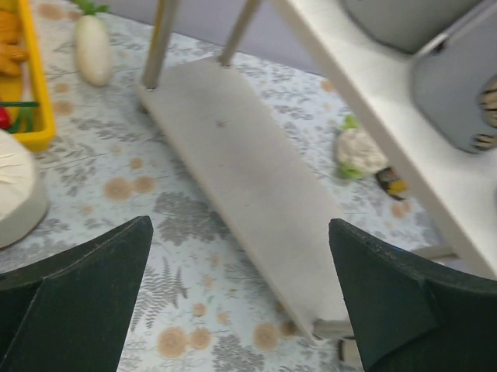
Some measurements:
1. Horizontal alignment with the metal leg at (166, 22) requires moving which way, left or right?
left
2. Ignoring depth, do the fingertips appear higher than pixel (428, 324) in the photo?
yes
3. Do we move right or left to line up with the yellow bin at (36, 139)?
left
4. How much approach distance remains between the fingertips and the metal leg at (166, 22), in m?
0.317 m
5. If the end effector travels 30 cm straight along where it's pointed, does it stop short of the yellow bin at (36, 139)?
no
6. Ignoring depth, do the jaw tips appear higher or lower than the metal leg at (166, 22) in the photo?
lower
